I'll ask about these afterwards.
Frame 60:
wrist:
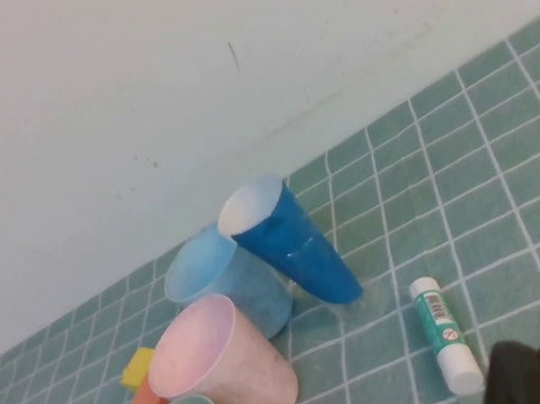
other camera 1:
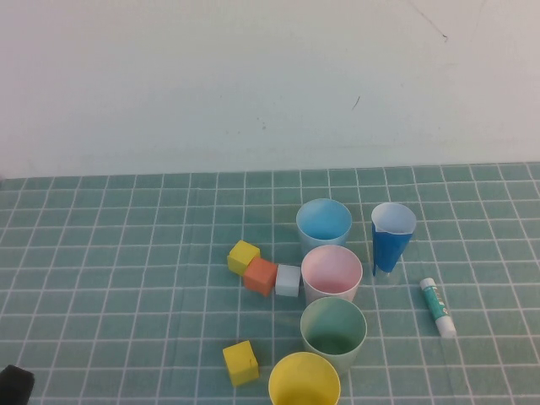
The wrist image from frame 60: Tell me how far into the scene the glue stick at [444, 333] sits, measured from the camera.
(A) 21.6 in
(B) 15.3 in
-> B
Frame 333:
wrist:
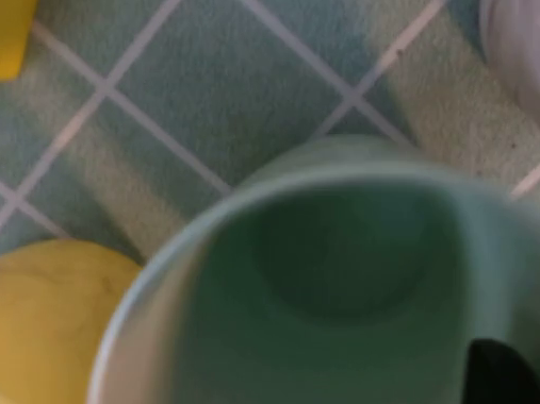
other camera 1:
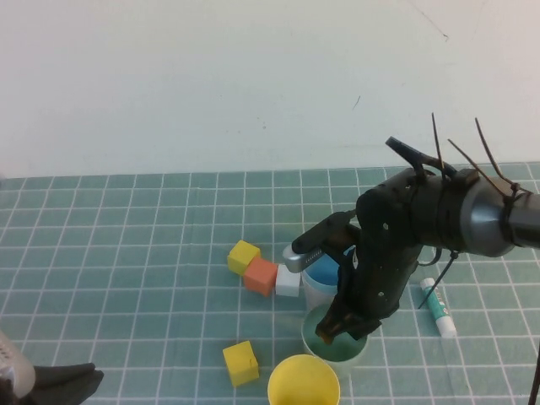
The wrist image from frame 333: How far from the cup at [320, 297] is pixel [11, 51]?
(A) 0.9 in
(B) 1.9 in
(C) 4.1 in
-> C
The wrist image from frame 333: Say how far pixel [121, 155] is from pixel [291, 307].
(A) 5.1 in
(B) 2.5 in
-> B
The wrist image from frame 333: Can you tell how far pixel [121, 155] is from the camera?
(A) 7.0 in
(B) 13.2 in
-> A
